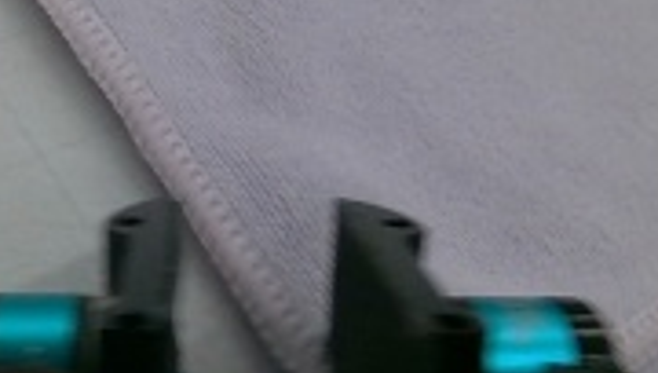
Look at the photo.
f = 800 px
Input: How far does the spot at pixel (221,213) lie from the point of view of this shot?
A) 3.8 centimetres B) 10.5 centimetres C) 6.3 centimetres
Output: B
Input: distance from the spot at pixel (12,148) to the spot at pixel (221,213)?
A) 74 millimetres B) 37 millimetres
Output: B
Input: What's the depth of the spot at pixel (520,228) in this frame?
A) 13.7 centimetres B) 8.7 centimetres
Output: A
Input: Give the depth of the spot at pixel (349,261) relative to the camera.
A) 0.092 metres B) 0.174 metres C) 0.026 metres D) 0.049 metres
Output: A
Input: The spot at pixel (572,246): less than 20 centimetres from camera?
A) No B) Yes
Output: B
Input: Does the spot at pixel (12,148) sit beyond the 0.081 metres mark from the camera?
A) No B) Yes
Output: B
